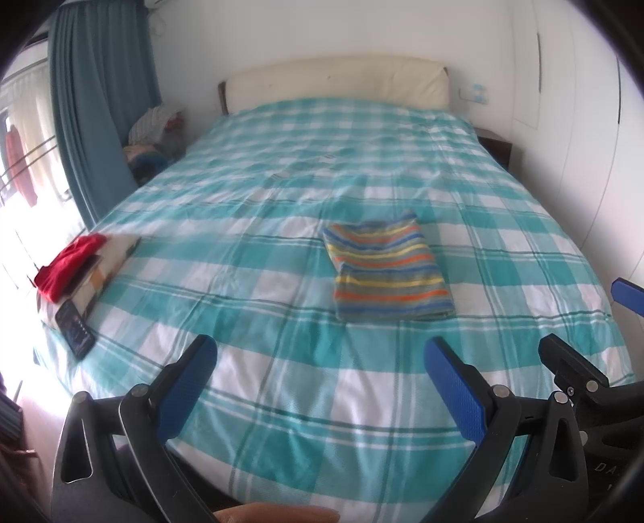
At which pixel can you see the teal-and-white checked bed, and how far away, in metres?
(282,402), 0.283 metres

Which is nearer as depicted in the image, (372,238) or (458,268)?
(458,268)

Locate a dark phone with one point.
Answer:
(75,330)

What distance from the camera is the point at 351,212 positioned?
23.14 inches

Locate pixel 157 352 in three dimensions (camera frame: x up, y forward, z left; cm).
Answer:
(-14.9, 34.5, 27.8)

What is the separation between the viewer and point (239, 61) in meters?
1.423

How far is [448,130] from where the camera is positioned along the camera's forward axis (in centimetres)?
113.5

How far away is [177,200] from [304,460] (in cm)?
91.2

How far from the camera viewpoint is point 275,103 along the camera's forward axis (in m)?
1.467

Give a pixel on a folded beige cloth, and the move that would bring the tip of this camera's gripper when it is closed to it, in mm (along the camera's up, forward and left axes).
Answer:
[109, 266], offset (34, 378, 582)

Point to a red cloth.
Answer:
(71,262)

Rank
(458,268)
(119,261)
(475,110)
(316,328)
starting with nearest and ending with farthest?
(316,328)
(458,268)
(119,261)
(475,110)

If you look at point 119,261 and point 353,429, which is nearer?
point 353,429

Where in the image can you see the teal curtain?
[97, 101]

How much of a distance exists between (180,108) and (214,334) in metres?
2.354

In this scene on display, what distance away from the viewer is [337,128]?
4.123ft

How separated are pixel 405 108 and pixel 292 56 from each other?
3.105ft

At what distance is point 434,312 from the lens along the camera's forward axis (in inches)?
13.78

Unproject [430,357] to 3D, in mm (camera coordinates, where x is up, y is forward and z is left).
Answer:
(-43, 104, -53)

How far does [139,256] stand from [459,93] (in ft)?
7.217

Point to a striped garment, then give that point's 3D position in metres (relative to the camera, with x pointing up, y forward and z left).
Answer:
(389, 268), at (-0.004, 0.420, -0.121)

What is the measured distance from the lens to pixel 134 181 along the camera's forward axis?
1.537m

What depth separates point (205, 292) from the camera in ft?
1.452
